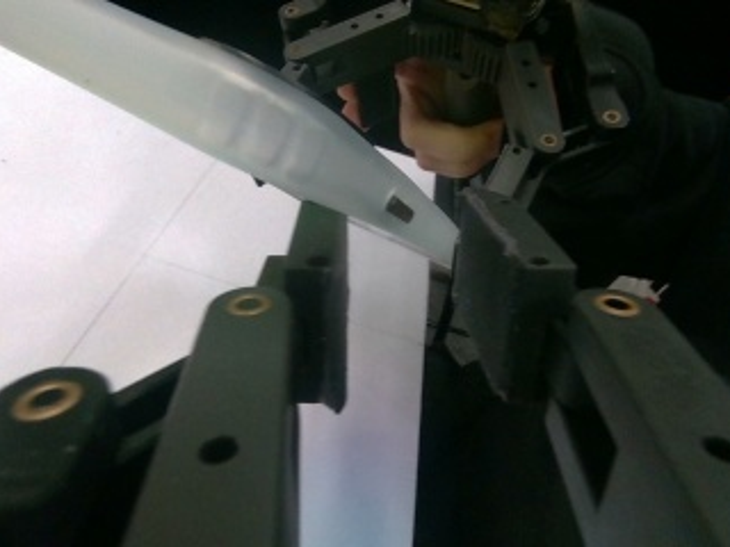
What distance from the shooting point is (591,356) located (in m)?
0.073

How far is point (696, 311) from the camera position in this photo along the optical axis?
0.309 metres

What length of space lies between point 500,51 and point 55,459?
7.06 inches

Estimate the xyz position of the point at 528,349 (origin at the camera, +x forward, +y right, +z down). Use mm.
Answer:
(90, 30, 14)

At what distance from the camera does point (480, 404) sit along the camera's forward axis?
0.346 meters

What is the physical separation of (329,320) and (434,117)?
0.185m

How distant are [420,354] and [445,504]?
3.96 inches

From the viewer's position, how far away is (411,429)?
30.0cm

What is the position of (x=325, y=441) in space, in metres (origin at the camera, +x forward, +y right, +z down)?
(0.277, -0.022, 0.094)

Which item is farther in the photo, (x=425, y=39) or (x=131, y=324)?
(x=131, y=324)

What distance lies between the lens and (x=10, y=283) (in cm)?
29.0

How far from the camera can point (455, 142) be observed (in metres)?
0.238

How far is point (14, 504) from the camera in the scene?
0.048 meters

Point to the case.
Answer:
[231, 103]

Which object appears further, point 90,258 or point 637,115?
point 90,258

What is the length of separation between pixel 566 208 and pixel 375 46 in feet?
0.589

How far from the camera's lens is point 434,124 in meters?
0.243

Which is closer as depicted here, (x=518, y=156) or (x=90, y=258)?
(x=518, y=156)
